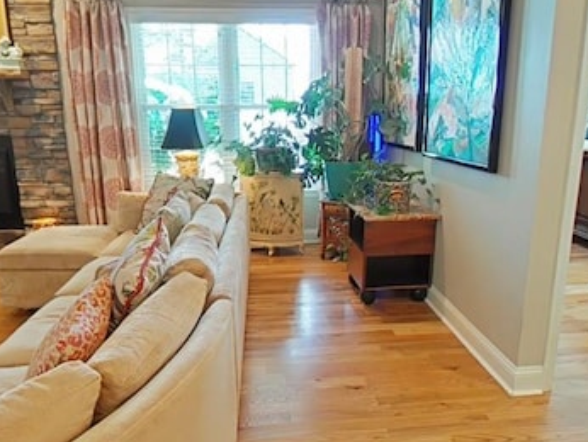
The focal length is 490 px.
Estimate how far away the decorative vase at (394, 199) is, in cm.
332.4
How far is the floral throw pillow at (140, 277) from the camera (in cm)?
166.8
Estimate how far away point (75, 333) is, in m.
1.413
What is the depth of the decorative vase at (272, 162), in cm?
427.3
